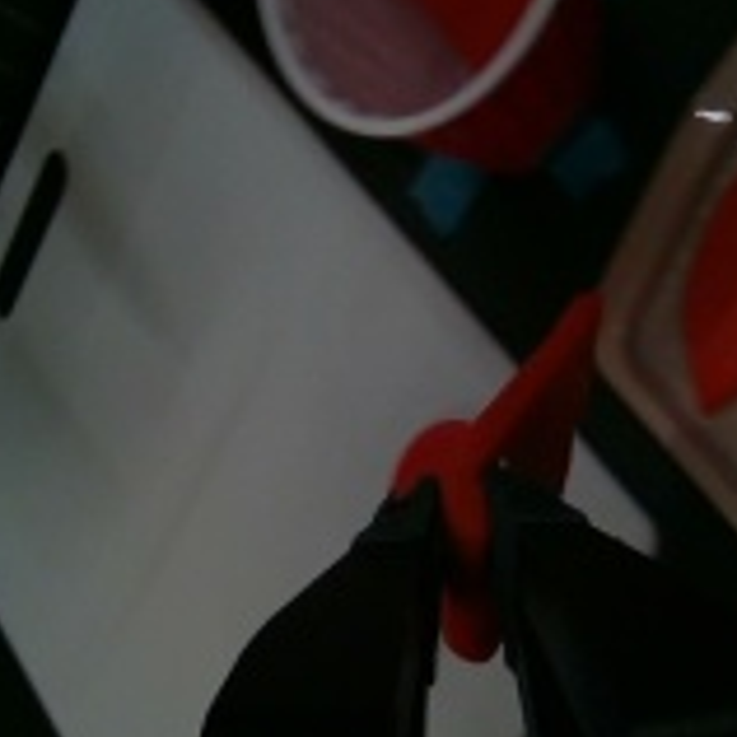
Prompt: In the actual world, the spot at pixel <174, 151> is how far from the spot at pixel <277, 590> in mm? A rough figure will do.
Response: 171 mm

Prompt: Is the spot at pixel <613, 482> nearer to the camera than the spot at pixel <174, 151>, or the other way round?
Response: The spot at pixel <613, 482>

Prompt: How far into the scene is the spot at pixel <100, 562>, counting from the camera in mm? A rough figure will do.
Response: 387 mm

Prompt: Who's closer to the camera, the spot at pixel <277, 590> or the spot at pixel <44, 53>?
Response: The spot at pixel <277, 590>

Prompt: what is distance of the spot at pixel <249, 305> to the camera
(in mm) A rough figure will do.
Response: 352 mm

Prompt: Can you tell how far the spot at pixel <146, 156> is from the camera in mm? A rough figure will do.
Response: 386 mm

